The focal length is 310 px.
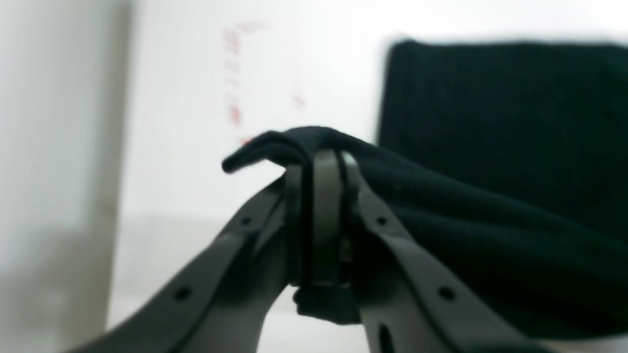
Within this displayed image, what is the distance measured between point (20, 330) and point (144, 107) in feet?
1.089

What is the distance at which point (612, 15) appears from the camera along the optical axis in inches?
10.50

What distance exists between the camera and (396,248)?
74mm

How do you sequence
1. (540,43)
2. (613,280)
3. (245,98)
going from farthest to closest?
(245,98) > (540,43) > (613,280)

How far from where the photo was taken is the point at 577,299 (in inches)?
7.89

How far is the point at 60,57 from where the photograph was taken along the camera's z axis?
0.479m

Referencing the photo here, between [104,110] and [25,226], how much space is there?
20.2cm

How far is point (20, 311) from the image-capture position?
1.309 feet

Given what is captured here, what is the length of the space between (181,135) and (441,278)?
387mm

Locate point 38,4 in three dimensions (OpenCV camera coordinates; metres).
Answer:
(-0.397, -0.249, 0.460)

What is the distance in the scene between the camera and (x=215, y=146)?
36.9 centimetres

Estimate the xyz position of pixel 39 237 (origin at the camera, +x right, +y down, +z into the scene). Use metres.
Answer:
(-0.380, 0.085, 0.430)

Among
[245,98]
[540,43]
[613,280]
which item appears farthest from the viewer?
[245,98]

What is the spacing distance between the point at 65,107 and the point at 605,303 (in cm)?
65.9

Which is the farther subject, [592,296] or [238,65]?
[238,65]

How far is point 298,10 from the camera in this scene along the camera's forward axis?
0.393 m

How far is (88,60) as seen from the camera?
1.682ft

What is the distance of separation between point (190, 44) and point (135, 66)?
100 mm

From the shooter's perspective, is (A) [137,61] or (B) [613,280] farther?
(A) [137,61]

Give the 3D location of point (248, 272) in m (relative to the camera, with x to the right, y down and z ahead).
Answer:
(-0.016, 0.024, 0.076)

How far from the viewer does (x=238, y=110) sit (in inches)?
14.81

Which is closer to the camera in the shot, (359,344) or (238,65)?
(359,344)

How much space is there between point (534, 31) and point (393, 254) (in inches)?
12.49
